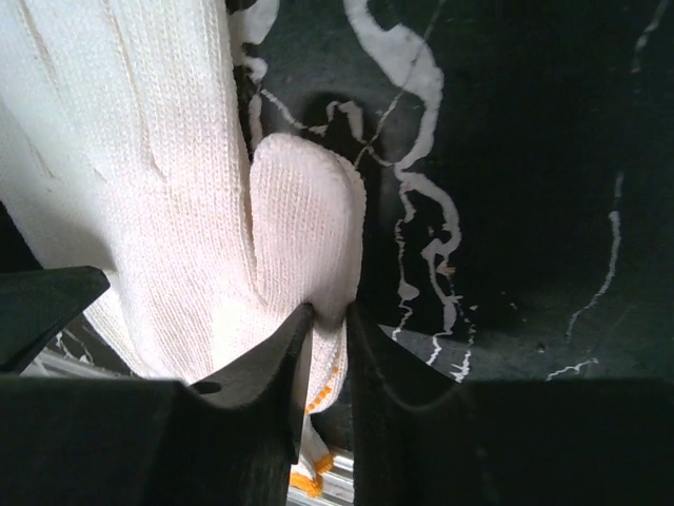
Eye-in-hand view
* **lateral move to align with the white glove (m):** left: 0.07
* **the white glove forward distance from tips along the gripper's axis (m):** 0.03
